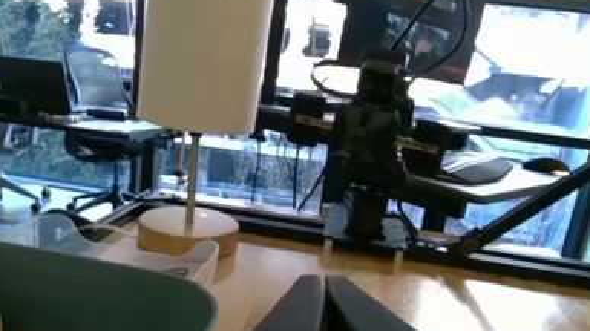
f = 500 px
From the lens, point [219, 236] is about 0.659 meters away.
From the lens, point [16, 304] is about 0.319 meters away.
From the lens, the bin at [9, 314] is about 0.320 meters away.
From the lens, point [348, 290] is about 0.095 meters away.
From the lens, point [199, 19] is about 0.593 meters away.
